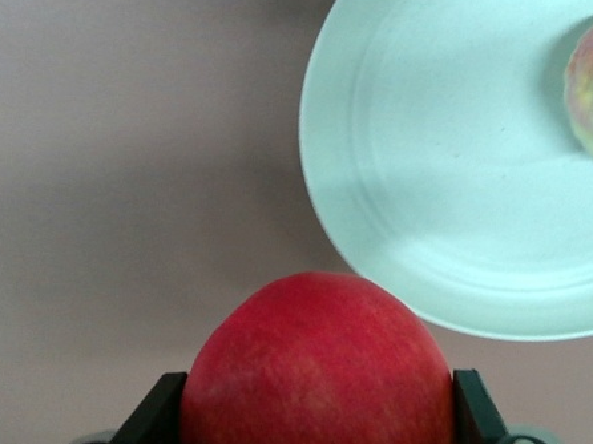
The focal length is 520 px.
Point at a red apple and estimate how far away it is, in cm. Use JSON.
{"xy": [318, 398], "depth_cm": 11.8}
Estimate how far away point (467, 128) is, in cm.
24.9
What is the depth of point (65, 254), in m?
0.32
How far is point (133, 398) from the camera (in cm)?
37.3
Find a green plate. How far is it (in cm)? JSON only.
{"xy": [456, 192], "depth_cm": 26.5}
